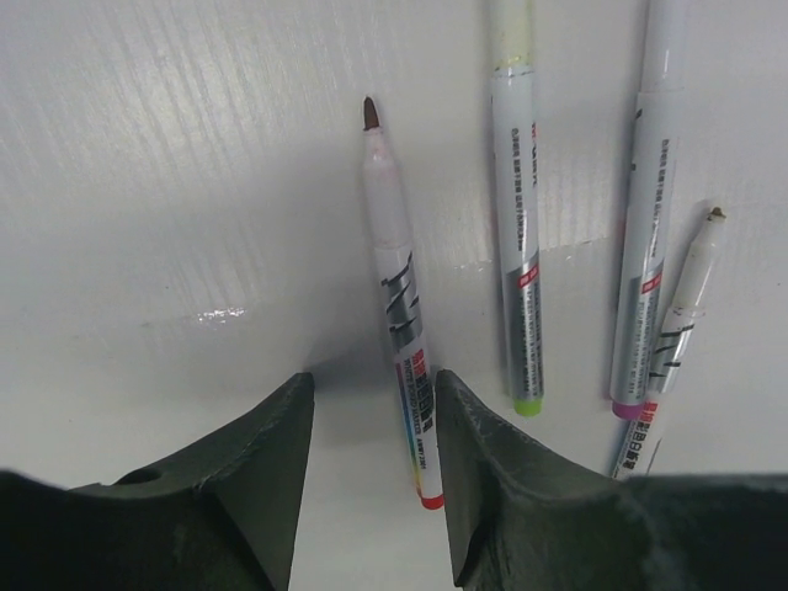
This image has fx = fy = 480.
Operator: Swinging the camera right or left would put the green-ended pen at (517, 222) farther from the centre of view. Which is it?
Robot: Left
Operator: If you kept only the pixel columns with index below width / 2, would the green-ended pen at (517, 222) still be visible?
Robot: No
Operator: Moving the purple-ended pen at (645, 209) away from the photo's centre by pushing: which side is the pusher on, right or left?
Robot: Left
